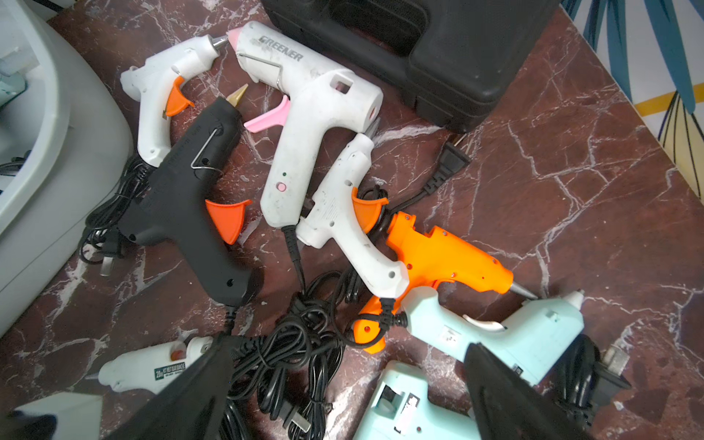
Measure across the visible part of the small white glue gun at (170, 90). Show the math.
Real size ~ 7.7 cm
Edges: (129, 69), (193, 103)
Size in the image = sqrt((193 - 129)**2 + (103 - 69)**2) = 72 px
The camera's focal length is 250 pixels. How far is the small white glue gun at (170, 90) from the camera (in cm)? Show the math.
Distance from the camera = focal length * real size / size in the image = 250 * 7.7 / 72 = 26.7 cm
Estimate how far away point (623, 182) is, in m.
0.212
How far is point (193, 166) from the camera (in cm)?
22.1
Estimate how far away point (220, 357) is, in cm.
8.8
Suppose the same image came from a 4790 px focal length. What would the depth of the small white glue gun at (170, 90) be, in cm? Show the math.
Distance from the camera = focal length * real size / size in the image = 4790 * 7.7 / 72 = 512.3 cm
